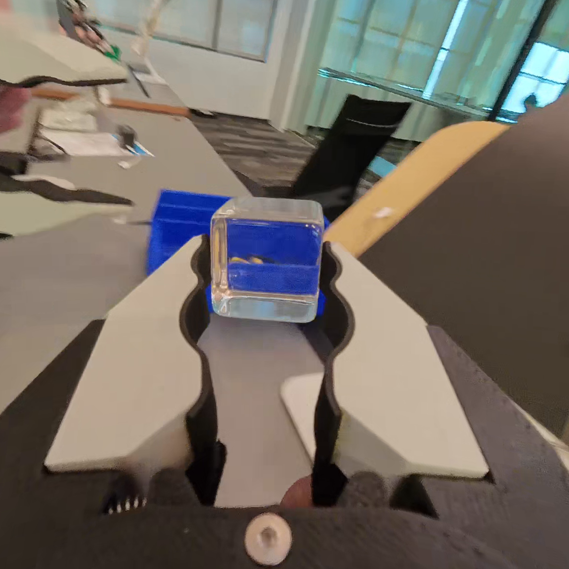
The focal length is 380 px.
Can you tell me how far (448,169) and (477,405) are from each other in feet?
1.203

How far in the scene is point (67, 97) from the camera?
59.59 inches

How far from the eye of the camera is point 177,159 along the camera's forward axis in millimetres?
1231

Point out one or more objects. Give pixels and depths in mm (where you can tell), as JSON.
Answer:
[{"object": "grey table", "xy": [35, 291], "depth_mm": 490}, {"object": "blue bin", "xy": [176, 228], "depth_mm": 648}, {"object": "clear glass-like cube", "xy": [266, 262]}, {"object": "black chair", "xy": [347, 145], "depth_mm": 1292}]

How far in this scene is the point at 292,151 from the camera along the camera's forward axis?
447.9 cm

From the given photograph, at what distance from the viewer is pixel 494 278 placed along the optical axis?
0.317 meters

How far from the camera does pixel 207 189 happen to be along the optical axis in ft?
3.525

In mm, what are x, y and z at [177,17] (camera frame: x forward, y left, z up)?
(4302, 1260, 3142)

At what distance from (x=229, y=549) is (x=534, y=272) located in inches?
13.05

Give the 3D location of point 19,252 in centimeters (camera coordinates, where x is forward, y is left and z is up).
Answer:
(55.2, 40.4, 5.1)

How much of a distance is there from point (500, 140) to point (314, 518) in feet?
1.404

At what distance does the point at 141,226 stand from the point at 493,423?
720 millimetres

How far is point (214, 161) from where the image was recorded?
4.325 feet

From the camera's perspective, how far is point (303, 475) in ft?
1.237

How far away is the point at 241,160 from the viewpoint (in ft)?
12.115
